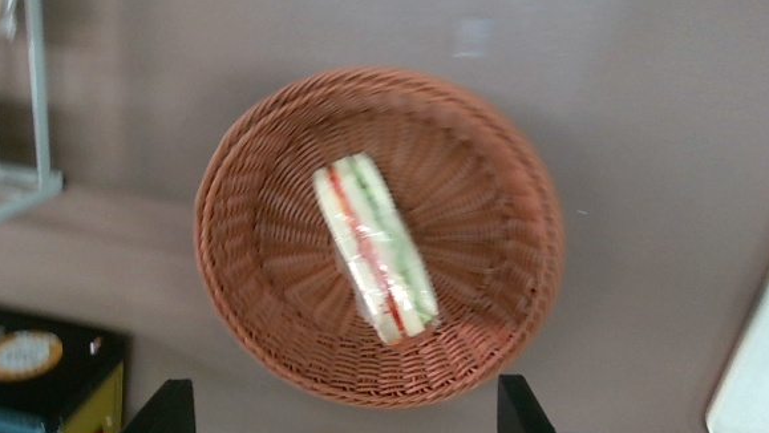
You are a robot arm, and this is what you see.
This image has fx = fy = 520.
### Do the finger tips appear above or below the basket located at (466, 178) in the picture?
In the picture, the finger tips are below the basket located at (466, 178).

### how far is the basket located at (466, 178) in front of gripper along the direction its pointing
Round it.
The basket located at (466, 178): 27 cm.

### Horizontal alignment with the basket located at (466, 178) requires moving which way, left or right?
Right, I think.

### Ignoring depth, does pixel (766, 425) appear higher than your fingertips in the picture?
No.

